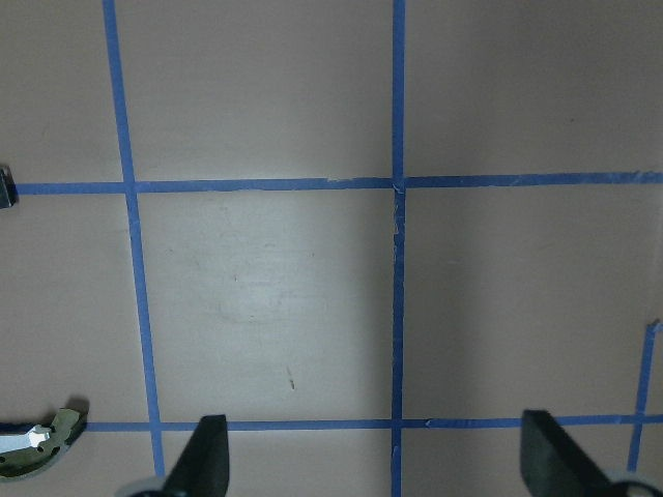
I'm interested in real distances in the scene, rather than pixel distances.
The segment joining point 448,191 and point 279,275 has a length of 0.172 m.
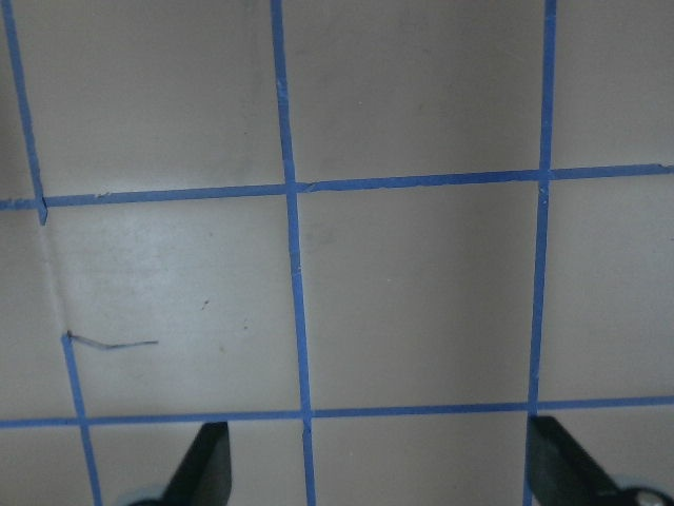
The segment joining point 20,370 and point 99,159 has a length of 0.251 m.
